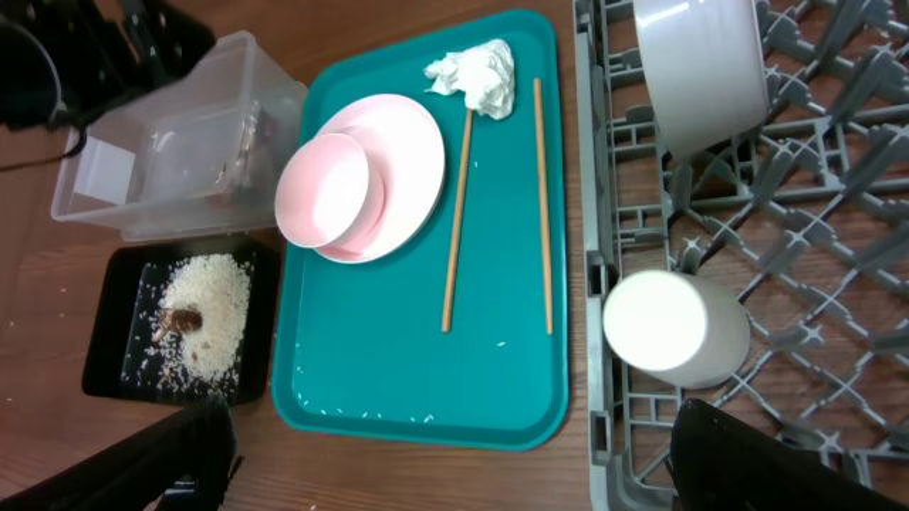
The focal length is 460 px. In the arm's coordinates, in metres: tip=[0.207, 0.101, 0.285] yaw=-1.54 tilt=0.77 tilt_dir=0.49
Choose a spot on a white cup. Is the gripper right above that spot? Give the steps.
White cup: pixel (676, 328)
Spot straight below the gripper: (583, 390)
Offset right in the picture ≈ 0.052 m
Offset up in the picture ≈ 0.033 m
Picture right, in the arm's axes = (cos(yaw), sin(yaw)) = (cos(-1.54), sin(-1.54)) = (0.031, -1.000)
Picture up, in the arm's axes = (-sin(yaw), cos(yaw)) = (1.000, 0.031)
Move = offset right × picture right + offset up × picture up = 0.052 × (0.031, -1.000) + 0.033 × (1.000, 0.031) = (0.035, -0.051) m
Goal = tip + move = (0.207, 0.101) + (0.035, -0.051) = (0.242, 0.050) m
Length of the move = √(0.035² + (-0.051)²) = 0.062 m
Lined up (within 0.02 m)? 0.062 ≥ 0.02, so no
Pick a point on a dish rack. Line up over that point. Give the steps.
Dish rack: pixel (771, 215)
Spot straight below the gripper: (583, 390)
Offset right in the picture ≈ 0.127 m
Offset up in the picture ≈ 0.121 m
Picture right, in the arm's axes = (cos(yaw), sin(yaw)) = (cos(-1.54), sin(-1.54)) = (0.031, -1.000)
Picture up, in the arm's axes = (-sin(yaw), cos(yaw)) = (1.000, 0.031)
Move = offset right × picture right + offset up × picture up = 0.127 × (0.031, -1.000) + 0.121 × (1.000, 0.031) = (0.125, -0.123) m
Goal = tip + move = (0.207, 0.101) + (0.125, -0.123) = (0.332, -0.022) m
Length of the move = √(0.125² + (-0.123)²) = 0.175 m
Lined up already (within 0.02 m)? 0.175 ≥ 0.02, so no
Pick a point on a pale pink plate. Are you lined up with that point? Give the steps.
Pale pink plate: pixel (387, 121)
Spot straight below the gripper: (583, 390)
Offset right in the picture ≈ -0.201 m
Offset up in the picture ≈ 0.268 m
Picture right, in the arm's axes = (cos(yaw), sin(yaw)) = (cos(-1.54), sin(-1.54)) = (0.031, -1.000)
Picture up, in the arm's axes = (-sin(yaw), cos(yaw)) = (1.000, 0.031)
Move = offset right × picture right + offset up × picture up = -0.201 × (0.031, -1.000) + 0.268 × (1.000, 0.031) = (0.262, 0.209) m
Goal = tip + move = (0.207, 0.101) + (0.262, 0.209) = (0.469, 0.310) m
Length of the move = √(0.262² + 0.209²) = 0.335 m
Lined up (within 0.02 m)? 0.335 ≥ 0.02, so no
